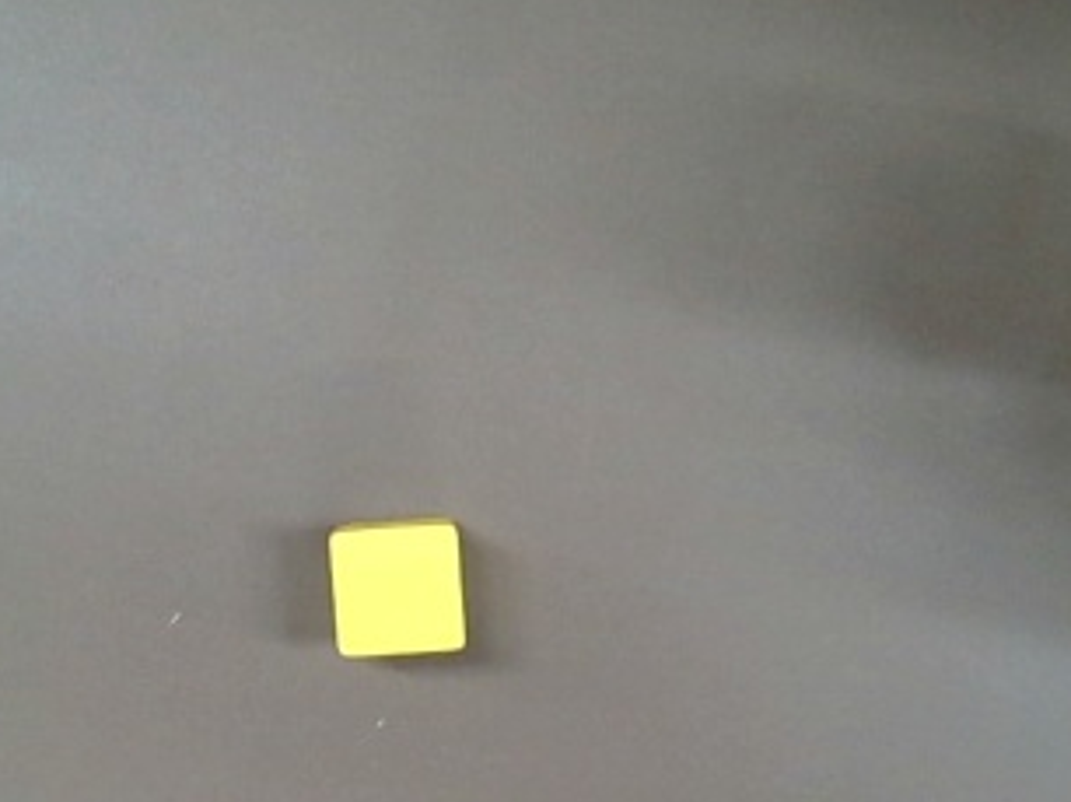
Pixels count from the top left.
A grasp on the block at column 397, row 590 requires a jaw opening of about 5.4 centimetres.
